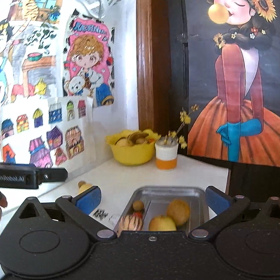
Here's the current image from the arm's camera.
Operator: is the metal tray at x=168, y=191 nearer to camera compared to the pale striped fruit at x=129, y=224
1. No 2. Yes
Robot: 1
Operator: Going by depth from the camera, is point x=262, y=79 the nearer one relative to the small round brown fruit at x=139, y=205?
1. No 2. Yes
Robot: 1
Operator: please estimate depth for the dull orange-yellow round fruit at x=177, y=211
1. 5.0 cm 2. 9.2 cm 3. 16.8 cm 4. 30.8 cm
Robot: 4
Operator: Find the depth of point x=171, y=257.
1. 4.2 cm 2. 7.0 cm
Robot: 1
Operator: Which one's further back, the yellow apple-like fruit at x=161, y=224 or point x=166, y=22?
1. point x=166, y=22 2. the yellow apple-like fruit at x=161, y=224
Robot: 1
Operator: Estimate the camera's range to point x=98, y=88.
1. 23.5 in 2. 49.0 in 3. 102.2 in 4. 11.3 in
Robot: 1
